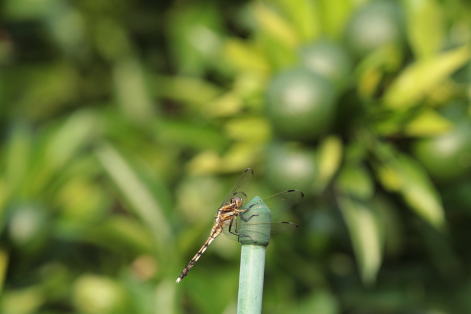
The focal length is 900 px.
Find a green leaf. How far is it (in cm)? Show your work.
Pixel: (135, 193)
Opposite edges: (101, 146), (169, 238)
Size in pixels = √((169 − 101)² + (238 − 146)²) = 114 px
Physical size ≈ 7.9 cm
Depth = focal length × physical size ÷ size in pixels = 900 × 7.9 ÷ 114 = 62.4 cm
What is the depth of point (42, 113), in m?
0.756
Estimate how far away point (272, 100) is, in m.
0.544
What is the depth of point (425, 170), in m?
0.571
